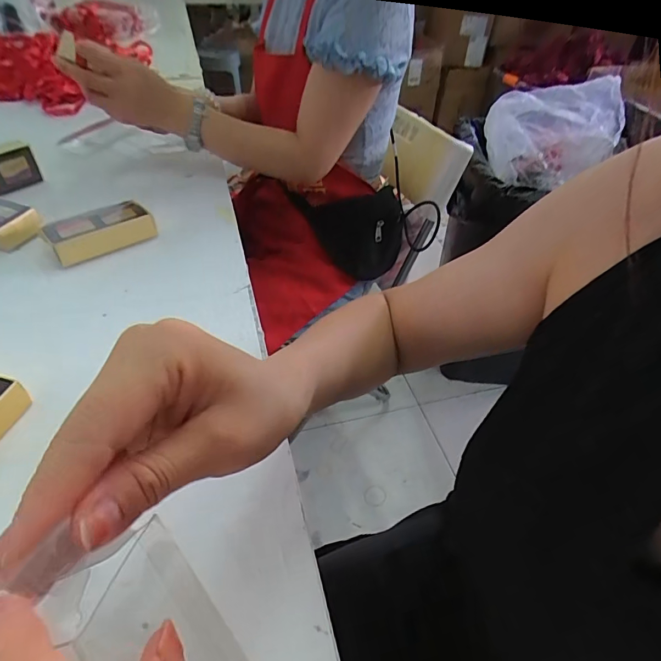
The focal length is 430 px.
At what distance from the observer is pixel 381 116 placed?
720mm

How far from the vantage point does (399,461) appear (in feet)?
3.670

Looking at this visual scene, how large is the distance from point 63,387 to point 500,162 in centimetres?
99.9

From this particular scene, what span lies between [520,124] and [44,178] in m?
1.005

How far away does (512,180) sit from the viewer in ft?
3.478

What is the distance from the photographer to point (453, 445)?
3.542 feet

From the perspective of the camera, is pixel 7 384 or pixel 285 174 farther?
pixel 285 174

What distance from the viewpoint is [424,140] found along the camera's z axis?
82.9 cm

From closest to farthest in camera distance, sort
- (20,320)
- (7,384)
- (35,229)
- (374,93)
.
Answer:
(7,384) < (20,320) < (35,229) < (374,93)

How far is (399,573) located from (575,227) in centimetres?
36.1

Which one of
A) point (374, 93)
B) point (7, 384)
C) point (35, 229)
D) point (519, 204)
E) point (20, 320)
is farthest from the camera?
point (519, 204)

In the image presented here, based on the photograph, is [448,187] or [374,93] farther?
[448,187]

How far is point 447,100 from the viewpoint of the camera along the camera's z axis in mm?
2502

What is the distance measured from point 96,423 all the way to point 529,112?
1166mm

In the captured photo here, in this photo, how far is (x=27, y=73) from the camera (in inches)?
34.39

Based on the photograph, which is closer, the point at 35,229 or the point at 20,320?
the point at 20,320

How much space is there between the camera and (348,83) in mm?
594

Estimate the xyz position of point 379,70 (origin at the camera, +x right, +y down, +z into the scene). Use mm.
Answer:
(67, -355, 594)

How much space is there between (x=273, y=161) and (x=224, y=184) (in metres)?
0.091

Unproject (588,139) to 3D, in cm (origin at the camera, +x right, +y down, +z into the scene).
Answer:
(61.1, -45.4, 103.2)

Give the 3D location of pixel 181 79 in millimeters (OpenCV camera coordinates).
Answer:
(-321, -541, 937)

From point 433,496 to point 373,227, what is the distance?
0.719m

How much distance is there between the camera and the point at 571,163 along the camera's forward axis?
1.040 meters
